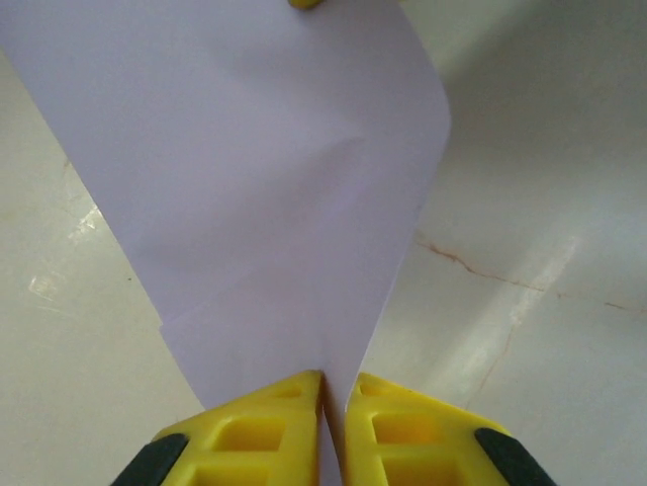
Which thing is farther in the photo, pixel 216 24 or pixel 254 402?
pixel 216 24

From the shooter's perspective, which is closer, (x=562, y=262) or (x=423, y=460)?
(x=423, y=460)

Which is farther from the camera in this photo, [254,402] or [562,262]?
[562,262]

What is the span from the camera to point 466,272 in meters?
0.105

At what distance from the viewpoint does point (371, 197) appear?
107 mm

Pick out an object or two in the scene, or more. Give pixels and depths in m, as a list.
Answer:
- paper (273, 182): 0.108 m

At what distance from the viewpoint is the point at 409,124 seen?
0.347ft

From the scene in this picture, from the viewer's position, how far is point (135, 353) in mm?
113

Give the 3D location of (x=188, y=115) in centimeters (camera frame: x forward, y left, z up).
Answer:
(11.0, 3.8, 3.5)

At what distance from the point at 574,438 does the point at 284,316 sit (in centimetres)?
8.3

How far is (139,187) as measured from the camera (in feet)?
0.366

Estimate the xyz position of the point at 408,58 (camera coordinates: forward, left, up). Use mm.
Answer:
(106, -23, 49)

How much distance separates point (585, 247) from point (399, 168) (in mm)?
53

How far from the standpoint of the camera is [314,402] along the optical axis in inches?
2.88

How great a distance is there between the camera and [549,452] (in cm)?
10.4

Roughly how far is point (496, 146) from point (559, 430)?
0.077 m

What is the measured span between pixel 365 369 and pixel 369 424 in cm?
4.0

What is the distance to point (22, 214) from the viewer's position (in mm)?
115
